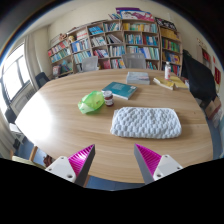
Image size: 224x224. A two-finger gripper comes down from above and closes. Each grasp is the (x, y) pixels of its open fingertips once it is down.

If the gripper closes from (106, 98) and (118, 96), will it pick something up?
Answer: No

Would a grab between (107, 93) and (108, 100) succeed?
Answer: Yes

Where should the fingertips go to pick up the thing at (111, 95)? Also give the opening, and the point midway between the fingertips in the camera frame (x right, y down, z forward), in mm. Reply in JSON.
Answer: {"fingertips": [[102, 97], [114, 95]], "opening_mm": 74, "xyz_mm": [-24, -93, 538]}

